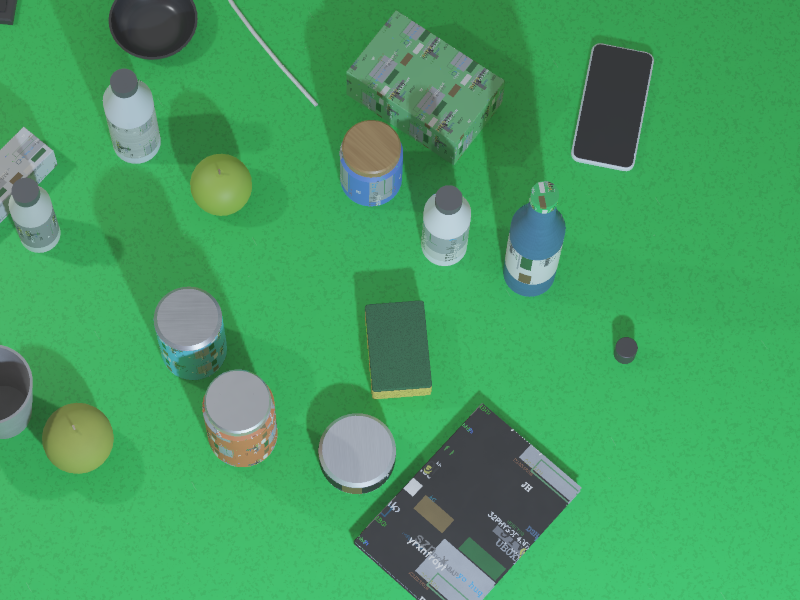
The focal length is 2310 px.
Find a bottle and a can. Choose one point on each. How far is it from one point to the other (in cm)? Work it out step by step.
Bottle: pixel (446, 226), depth: about 253.9 cm
Can: pixel (357, 453), depth: about 252.3 cm
Gap in the image plane: about 26.7 cm
Depth gap = 253.9 - 252.3 = 1.6 cm
Total distance = sqrt(gap in the image plane^2 + depth gap^2) = sqrt(26.7^2 + 1.6^2) = 26.7 cm
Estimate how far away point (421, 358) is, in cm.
256.5
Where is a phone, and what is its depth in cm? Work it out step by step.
Position in the image: (612, 107)
Edge pixels: (581, 101), (643, 113)
Apparent size = sqrt((643 - 581)^2 + (113 - 101)^2) = 63 px
True size: about 7.4 cm
Depth = focal length * true size / apparent size = 2310 * 7.4 / 63 = 271.3 cm
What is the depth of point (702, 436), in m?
2.574
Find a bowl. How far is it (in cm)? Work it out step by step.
Position in the image: (153, 26)
Edge pixels: (110, 30), (195, 30)
Apparent size = 195 - 110 = 85 px
True size: about 10.0 cm
Depth = focal length * true size / apparent size = 2310 * 10.0 / 85 = 271.8 cm
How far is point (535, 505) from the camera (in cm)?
252.8
